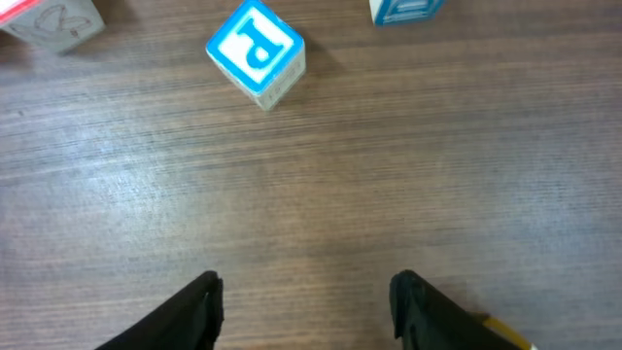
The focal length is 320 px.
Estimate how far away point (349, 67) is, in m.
0.157
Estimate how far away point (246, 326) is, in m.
0.156
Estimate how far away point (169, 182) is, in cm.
15.7
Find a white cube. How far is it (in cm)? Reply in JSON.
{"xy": [256, 48], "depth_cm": 12.6}
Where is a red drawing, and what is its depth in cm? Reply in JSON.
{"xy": [52, 23], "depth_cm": 14.0}
